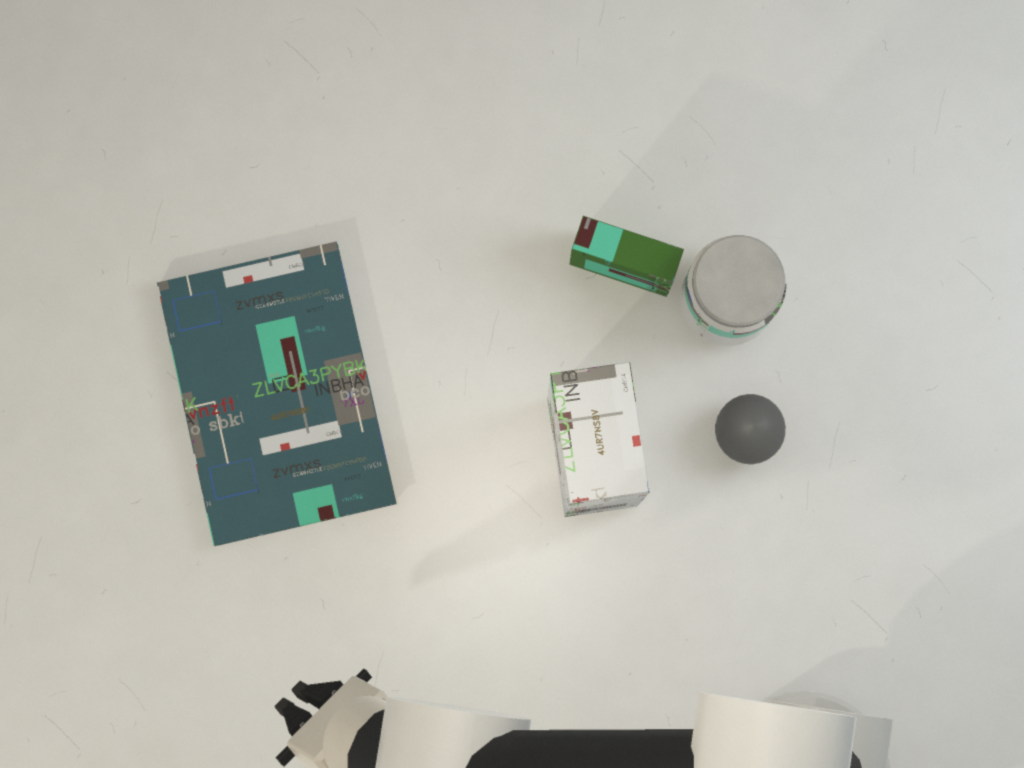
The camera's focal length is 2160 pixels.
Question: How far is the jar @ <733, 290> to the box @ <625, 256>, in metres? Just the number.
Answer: 0.1

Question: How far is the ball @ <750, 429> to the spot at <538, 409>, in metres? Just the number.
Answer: 0.2

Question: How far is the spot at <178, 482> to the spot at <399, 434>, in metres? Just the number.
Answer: 0.2

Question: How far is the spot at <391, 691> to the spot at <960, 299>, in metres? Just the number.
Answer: 0.6

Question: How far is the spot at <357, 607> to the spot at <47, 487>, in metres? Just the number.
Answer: 0.3

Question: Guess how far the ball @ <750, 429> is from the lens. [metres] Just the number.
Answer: 1.7

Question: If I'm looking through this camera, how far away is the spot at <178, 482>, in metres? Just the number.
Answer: 1.8

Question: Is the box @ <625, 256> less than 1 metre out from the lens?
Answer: no

